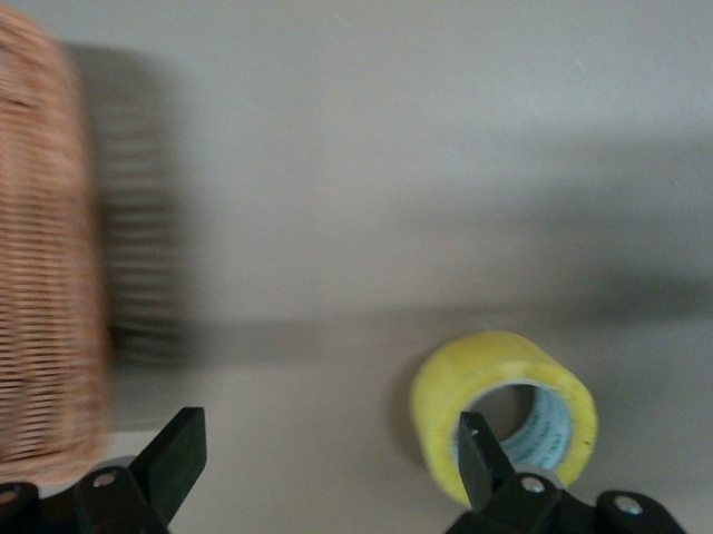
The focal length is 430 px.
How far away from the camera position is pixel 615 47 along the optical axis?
0.268 meters

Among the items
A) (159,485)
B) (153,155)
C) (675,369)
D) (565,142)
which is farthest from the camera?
(675,369)

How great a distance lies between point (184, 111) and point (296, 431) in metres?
0.224

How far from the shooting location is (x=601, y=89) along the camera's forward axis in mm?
272

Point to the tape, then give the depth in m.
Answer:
(504, 413), 0.314 m

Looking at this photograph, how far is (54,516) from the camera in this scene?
0.101m

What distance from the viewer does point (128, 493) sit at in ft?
0.334

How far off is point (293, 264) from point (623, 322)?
9.28 inches

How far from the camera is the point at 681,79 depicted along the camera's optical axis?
27.4 centimetres

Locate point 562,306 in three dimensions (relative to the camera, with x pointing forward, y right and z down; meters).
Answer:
(0.301, 0.141, 0.024)

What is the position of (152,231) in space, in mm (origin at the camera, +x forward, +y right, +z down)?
(266, -129, -25)

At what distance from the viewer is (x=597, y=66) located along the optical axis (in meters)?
0.269

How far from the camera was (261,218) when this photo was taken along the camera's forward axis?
0.901 ft

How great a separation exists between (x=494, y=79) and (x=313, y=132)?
0.385ft

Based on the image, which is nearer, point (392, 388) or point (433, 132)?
point (433, 132)

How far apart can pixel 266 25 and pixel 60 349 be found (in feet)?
0.707

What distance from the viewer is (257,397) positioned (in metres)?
0.300

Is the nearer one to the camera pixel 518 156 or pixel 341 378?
pixel 518 156
